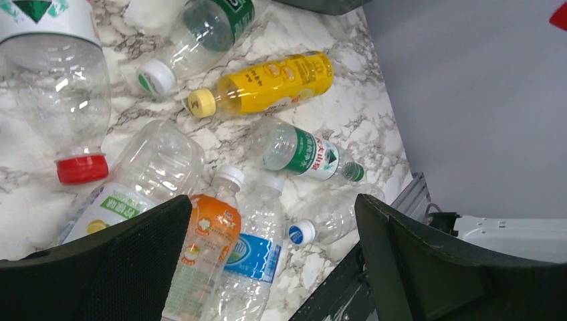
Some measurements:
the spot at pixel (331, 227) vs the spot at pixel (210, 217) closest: The spot at pixel (210, 217)
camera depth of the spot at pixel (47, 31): 19.5 cm
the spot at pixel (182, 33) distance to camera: 29.7 cm
